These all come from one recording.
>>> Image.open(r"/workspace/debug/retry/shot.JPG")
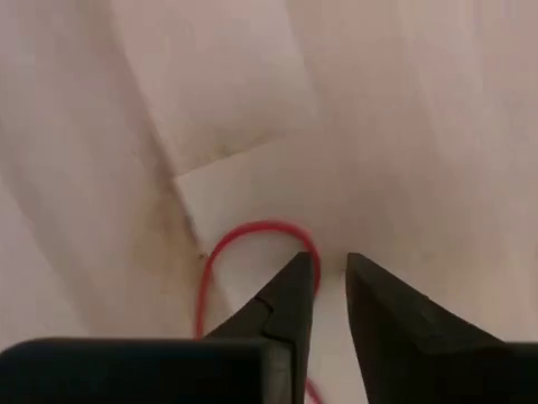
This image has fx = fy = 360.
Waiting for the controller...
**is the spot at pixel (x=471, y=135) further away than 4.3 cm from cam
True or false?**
True.

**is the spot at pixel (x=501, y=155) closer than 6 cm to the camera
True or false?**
False.

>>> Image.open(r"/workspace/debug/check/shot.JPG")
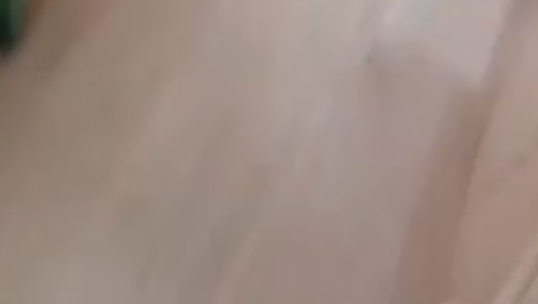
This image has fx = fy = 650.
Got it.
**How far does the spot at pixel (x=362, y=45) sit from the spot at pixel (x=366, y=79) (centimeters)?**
1.3 cm.

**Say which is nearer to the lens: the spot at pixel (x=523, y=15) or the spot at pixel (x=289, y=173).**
The spot at pixel (x=289, y=173).

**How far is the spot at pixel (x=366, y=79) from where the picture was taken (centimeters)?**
20.2 cm.

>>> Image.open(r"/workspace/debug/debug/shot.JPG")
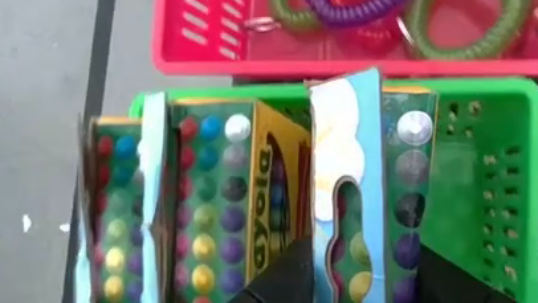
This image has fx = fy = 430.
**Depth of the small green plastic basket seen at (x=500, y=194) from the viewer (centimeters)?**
14.9 cm.

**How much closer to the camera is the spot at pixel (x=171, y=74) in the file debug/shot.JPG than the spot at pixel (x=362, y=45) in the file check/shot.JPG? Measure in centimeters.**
3.2 cm.

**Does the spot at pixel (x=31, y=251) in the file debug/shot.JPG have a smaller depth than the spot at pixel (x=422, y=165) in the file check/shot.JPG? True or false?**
False.

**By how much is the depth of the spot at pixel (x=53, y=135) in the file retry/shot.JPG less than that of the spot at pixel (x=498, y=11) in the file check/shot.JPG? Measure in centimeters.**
13.2 cm.

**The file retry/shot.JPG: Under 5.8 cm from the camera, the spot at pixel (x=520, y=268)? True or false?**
False.

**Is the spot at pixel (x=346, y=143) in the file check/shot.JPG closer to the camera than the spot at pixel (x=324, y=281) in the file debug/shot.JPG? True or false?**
False.

